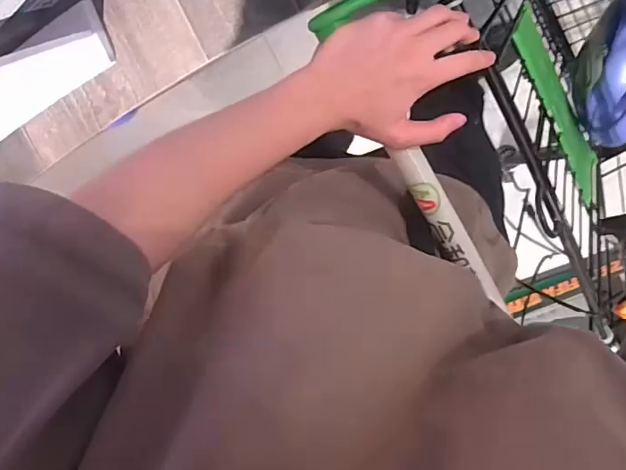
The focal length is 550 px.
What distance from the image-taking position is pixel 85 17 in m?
0.51

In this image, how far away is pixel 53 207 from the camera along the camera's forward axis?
0.25 metres

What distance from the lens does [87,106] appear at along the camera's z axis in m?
0.57

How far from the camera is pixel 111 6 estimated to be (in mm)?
519

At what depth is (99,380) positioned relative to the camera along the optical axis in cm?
23.1
